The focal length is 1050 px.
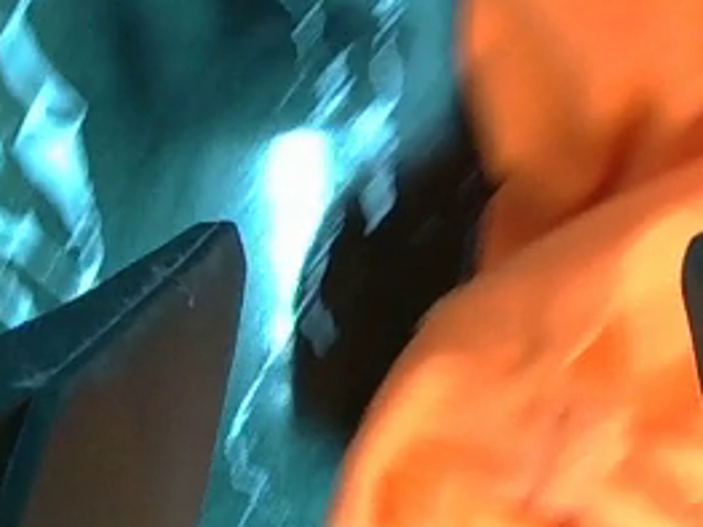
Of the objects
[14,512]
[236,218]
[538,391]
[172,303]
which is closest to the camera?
[14,512]

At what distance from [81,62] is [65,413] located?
0.439ft

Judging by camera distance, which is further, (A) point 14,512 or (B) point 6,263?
(B) point 6,263

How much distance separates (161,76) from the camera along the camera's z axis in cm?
21.7

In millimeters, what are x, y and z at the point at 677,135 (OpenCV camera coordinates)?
(69, -27, 214)

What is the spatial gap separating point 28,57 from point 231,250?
0.276ft

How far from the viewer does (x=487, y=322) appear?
0.664 ft

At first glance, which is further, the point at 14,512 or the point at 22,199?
the point at 22,199

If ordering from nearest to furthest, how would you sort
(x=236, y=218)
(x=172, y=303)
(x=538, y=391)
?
1. (x=172, y=303)
2. (x=538, y=391)
3. (x=236, y=218)

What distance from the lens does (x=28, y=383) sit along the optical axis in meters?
0.094

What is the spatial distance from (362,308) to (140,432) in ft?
0.448

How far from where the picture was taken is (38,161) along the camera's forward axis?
0.715ft

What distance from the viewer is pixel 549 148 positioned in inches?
8.70

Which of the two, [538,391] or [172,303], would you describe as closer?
[172,303]

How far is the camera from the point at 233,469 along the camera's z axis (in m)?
0.255

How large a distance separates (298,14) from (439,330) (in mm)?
72

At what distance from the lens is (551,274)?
198 millimetres

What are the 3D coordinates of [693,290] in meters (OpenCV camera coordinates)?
(0.053, 0.004, 0.158)

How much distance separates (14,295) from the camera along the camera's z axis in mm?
227

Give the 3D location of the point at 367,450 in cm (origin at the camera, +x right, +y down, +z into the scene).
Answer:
(0.4, 3.7, 21.9)

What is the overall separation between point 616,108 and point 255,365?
0.100 meters

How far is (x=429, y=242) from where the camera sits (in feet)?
0.802

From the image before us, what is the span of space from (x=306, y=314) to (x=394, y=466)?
0.041m
